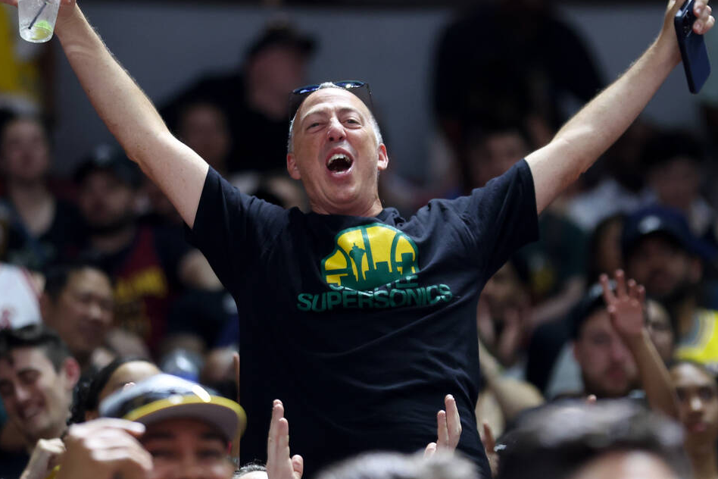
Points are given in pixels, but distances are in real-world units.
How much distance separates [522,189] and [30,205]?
7.34 meters

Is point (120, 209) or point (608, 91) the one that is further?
point (120, 209)

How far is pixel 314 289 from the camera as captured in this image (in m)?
6.97

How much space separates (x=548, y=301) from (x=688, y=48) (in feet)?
21.5

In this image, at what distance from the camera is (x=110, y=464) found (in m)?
4.47

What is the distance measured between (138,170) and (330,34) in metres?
2.92

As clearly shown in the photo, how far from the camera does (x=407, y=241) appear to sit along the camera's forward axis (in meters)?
7.17

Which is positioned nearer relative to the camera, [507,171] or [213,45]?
[507,171]

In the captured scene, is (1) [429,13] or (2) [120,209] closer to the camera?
(2) [120,209]

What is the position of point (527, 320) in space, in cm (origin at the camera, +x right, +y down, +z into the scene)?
(86, 41, 1395)

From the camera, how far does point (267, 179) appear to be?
13566mm

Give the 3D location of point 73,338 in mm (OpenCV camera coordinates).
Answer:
(-1199, 416, 11481)

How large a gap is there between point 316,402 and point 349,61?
460 inches

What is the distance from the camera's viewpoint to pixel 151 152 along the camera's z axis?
7.24 m

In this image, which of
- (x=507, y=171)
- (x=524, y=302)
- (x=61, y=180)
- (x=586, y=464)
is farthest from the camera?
(x=61, y=180)

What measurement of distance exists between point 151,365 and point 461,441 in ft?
7.48

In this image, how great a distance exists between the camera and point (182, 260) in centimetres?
1388

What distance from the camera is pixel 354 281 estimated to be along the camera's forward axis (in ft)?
23.0

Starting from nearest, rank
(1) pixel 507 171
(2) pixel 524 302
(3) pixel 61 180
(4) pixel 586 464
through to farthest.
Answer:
(4) pixel 586 464 < (1) pixel 507 171 < (2) pixel 524 302 < (3) pixel 61 180

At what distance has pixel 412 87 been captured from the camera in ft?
60.3

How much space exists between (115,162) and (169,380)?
32.6 feet

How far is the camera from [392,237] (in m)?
7.19

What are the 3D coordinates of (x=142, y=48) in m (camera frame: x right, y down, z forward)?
(-1.43, -1.26, 18.01)
